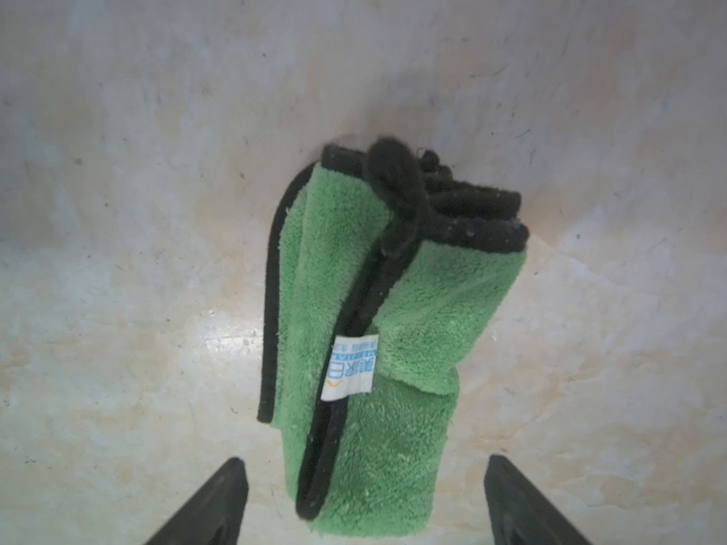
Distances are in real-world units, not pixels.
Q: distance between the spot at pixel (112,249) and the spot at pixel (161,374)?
0.078 meters.
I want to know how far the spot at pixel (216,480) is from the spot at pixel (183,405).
0.154 meters.
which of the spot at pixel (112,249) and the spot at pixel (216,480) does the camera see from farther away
The spot at pixel (112,249).
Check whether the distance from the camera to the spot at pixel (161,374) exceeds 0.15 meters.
Yes.
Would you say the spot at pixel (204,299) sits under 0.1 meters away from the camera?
No.
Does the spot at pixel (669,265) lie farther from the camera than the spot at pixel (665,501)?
No.
